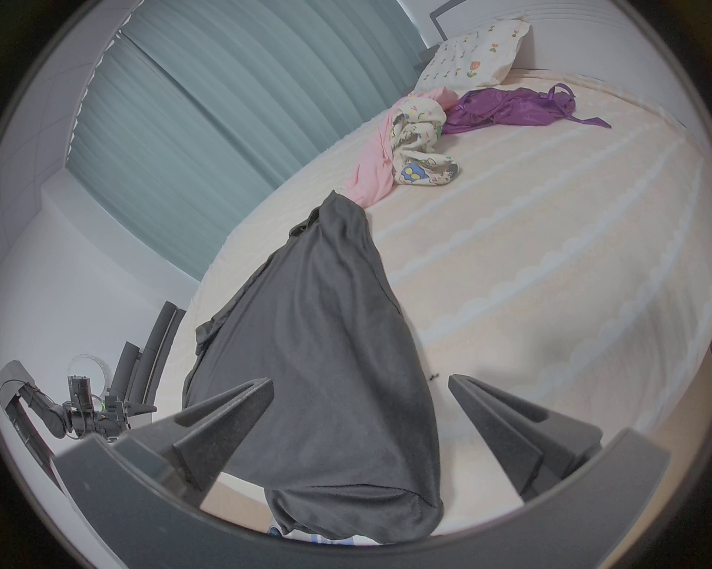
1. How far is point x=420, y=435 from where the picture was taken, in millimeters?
107
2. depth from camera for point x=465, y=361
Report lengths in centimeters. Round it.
13
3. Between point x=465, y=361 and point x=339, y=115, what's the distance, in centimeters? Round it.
166
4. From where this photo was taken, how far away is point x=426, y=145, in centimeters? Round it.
27
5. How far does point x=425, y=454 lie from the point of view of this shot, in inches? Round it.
4
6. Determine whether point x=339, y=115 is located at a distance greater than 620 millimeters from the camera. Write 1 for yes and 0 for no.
1
